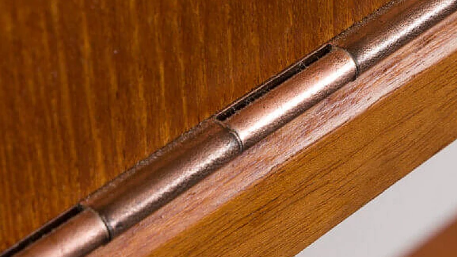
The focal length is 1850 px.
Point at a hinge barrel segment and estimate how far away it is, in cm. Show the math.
Pixel: (164, 175)
Endpoints: (101, 215), (232, 132)
Span in the image = sqrt((232 - 101)^2 + (215 - 132)^2) = 155 px
Physical span: about 1.2 cm
Distance from the camera = focal length * physical span / span in the image = 1850 * 1.2 / 155 = 14.3 cm
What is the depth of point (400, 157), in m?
0.168
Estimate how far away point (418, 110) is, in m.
0.166
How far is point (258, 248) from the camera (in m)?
0.156
